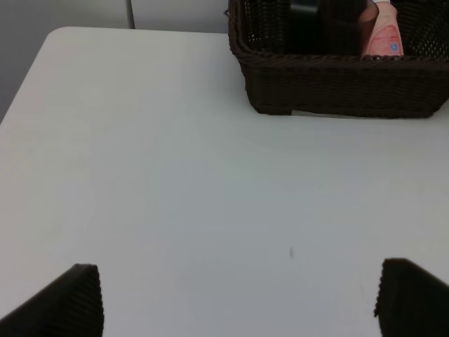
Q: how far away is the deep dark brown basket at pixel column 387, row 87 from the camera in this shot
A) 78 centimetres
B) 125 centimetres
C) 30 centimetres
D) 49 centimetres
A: D
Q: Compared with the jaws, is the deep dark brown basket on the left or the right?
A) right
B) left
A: A
